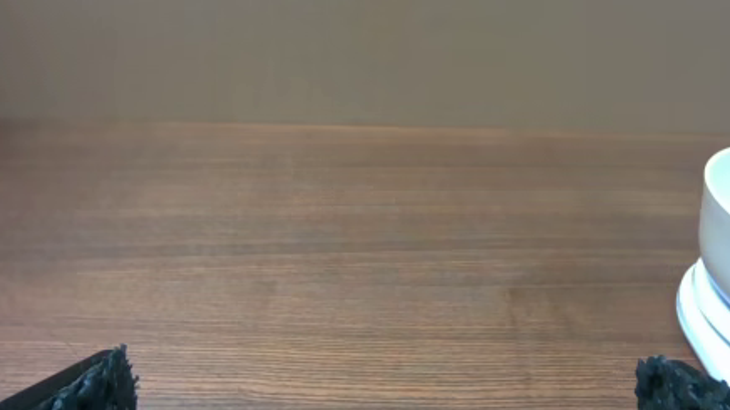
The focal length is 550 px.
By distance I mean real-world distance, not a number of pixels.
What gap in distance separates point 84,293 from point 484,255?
28.1 centimetres

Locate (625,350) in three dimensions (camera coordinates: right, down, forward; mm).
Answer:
(160, 89, 325)

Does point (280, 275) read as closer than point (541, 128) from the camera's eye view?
Yes

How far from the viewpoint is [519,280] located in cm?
38.4

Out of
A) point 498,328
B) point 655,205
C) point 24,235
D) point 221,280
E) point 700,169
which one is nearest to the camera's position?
point 498,328

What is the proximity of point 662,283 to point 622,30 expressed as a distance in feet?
0.997

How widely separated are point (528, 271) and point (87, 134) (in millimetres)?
476

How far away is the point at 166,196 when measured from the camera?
483mm

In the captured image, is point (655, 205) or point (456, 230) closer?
point (456, 230)

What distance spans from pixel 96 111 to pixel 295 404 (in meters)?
0.476

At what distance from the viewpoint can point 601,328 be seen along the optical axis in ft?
1.122

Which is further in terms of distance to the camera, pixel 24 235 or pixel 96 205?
pixel 96 205

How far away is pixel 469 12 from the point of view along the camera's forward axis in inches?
21.74

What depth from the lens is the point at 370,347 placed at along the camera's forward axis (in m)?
0.332

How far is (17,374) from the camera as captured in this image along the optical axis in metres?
0.318

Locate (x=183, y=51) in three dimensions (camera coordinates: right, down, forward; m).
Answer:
(-0.193, -0.165, 0.589)

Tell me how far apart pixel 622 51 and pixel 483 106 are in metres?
0.159

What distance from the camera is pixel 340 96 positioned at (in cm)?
60.7

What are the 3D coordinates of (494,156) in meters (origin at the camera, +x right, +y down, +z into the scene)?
(0.135, -0.050, 0.554)

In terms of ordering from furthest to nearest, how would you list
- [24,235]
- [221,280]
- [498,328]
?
[24,235], [221,280], [498,328]

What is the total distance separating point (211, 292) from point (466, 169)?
0.270m

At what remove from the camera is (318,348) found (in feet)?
1.087

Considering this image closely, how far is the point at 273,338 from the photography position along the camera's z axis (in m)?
0.339
